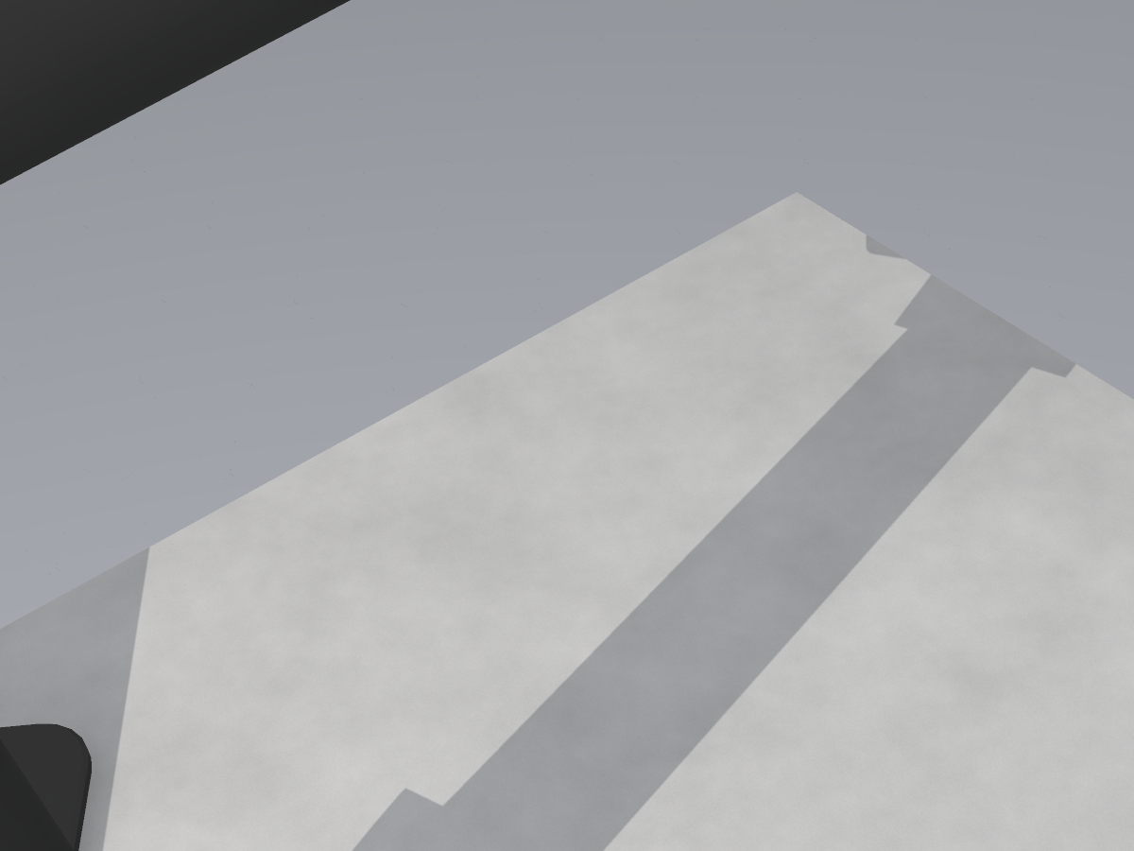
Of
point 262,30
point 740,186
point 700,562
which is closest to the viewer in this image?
point 262,30

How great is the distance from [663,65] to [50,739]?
2048mm

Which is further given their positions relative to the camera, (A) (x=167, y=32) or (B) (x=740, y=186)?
(B) (x=740, y=186)

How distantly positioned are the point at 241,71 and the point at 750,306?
1937 mm

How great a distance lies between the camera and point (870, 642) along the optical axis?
2.888ft

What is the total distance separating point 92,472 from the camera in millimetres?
2229

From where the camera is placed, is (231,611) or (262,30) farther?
(231,611)

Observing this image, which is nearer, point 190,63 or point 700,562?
point 190,63

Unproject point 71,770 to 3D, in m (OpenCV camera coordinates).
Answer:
(-0.217, 0.151, 0.852)

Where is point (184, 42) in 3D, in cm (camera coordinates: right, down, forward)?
(-8.5, -8.6, 43.4)

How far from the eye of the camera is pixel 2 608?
2.079 metres

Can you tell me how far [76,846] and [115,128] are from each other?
6.833ft

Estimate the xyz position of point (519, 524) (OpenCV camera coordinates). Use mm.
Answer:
(-23, 49, 956)

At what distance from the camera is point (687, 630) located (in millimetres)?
895

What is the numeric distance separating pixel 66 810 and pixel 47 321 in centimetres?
169.8

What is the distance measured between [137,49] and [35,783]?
0.506 m

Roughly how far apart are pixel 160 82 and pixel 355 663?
19.57 inches

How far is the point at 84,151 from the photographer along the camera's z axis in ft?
8.965

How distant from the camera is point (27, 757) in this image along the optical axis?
0.859m

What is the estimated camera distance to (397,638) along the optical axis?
0.906 metres

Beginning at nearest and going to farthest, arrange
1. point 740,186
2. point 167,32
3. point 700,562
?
point 167,32 → point 700,562 → point 740,186

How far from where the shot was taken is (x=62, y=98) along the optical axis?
1.352 feet

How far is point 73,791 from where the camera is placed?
84.2 centimetres
